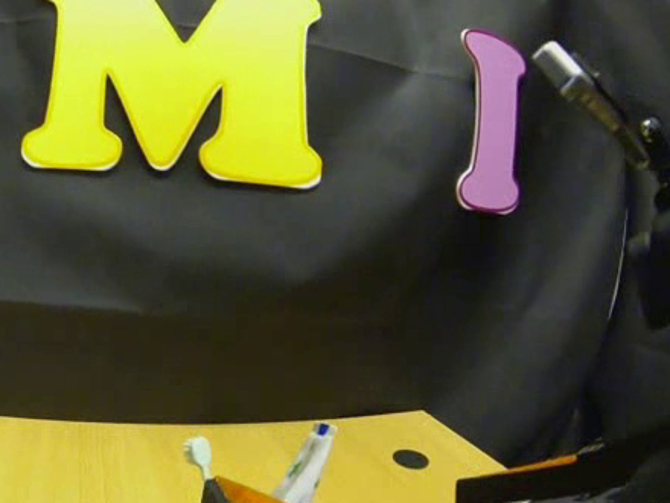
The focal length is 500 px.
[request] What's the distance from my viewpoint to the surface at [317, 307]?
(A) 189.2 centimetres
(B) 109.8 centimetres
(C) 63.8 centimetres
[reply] (C)
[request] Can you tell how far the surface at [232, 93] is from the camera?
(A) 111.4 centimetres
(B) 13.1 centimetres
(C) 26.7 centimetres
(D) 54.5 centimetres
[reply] (D)
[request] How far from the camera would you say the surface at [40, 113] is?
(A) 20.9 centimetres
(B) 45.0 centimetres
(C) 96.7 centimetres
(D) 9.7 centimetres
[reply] (B)
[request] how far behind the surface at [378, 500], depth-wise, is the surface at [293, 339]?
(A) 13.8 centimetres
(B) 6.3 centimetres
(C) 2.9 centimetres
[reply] (A)
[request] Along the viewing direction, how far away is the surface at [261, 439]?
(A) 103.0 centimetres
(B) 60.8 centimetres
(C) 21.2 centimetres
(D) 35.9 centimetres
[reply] (B)
